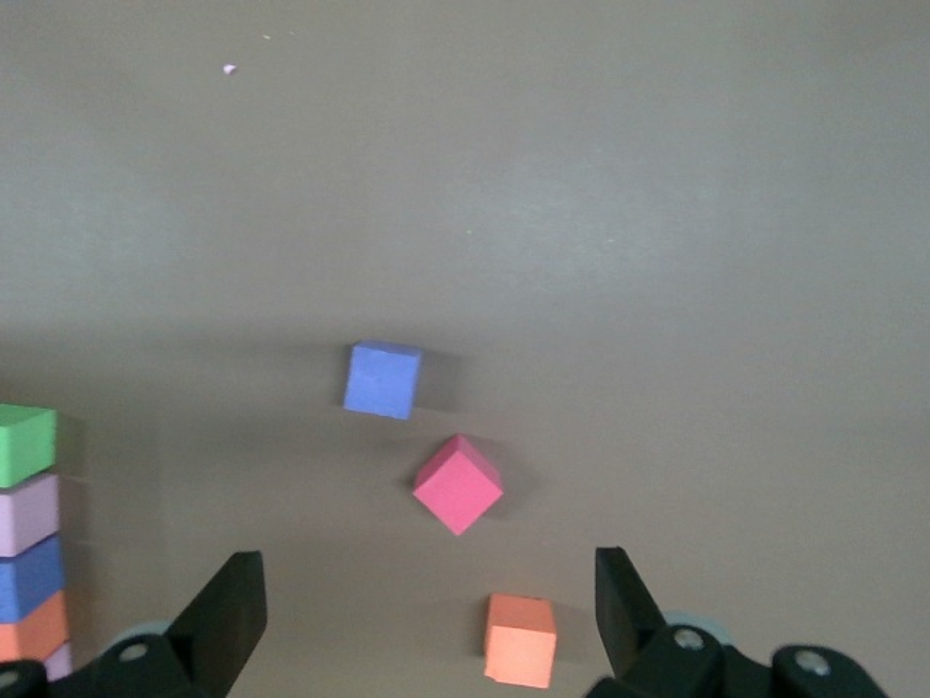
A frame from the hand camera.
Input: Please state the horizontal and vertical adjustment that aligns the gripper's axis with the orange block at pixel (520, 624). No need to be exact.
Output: 7 centimeters right, 25 centimeters down
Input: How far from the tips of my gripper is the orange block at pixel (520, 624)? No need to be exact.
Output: 44 centimeters
